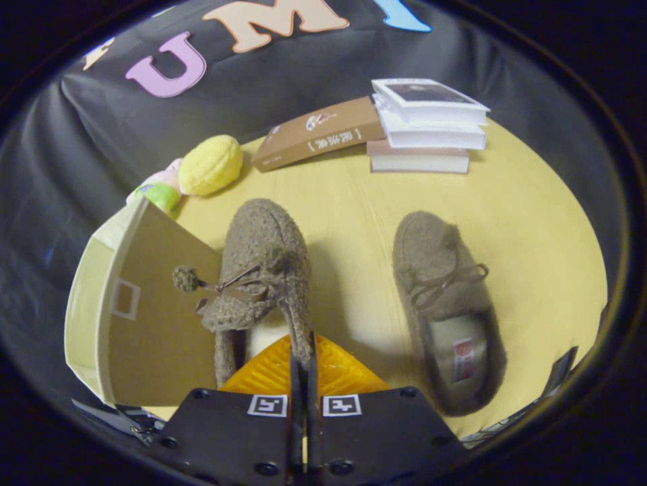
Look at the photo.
Seen from the camera, which is farther off, pixel (448, 307) or pixel (211, 334)?
A. pixel (211, 334) B. pixel (448, 307)
Answer: A. pixel (211, 334)
Between pixel (450, 253) and pixel (340, 293), which is at greater depth?
A. pixel (340, 293) B. pixel (450, 253)
Answer: A. pixel (340, 293)
Please report the distance between the lens and pixel (162, 349).
A. 16.0 cm B. 34.1 cm
Answer: A. 16.0 cm
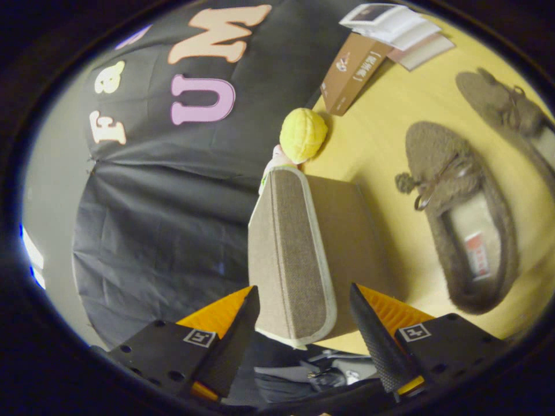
Seen from the camera, which is farther off, pixel (329, 328) or pixel (203, 194)?
A. pixel (329, 328) B. pixel (203, 194)
Answer: B. pixel (203, 194)
Between pixel (350, 271) and pixel (256, 195), which is at greater depth?
A. pixel (350, 271) B. pixel (256, 195)
Answer: B. pixel (256, 195)
Please report the distance between the lens and pixel (437, 155).
A. 14.2 cm B. 3.6 cm C. 1.8 cm D. 7.2 cm
Answer: A. 14.2 cm
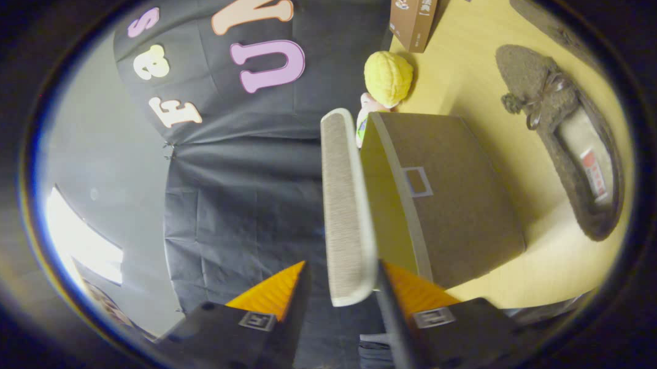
Seen from the camera, which is farther off, pixel (438, 293) or pixel (284, 69)?
A. pixel (284, 69) B. pixel (438, 293)
Answer: A. pixel (284, 69)
Between pixel (316, 142) and pixel (391, 121), which is at greater depth?
A. pixel (316, 142) B. pixel (391, 121)
Answer: A. pixel (316, 142)
Please report the distance between the lens and pixel (256, 82).
A. 24.7 cm B. 74.3 cm C. 42.8 cm
Answer: B. 74.3 cm
